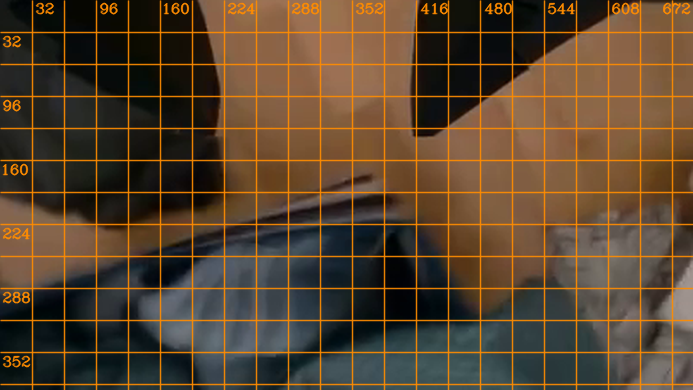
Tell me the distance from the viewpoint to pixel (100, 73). Roughly 0.079 m.
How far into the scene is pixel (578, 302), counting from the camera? Roughly 0.482 m.
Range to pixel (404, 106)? Roughly 0.470 m.
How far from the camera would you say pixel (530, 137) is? Roughly 0.479 m.
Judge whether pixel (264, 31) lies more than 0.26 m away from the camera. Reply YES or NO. YES.
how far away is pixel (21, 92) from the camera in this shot Roughly 0.433 m.
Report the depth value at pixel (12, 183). Roughly 0.456 m.
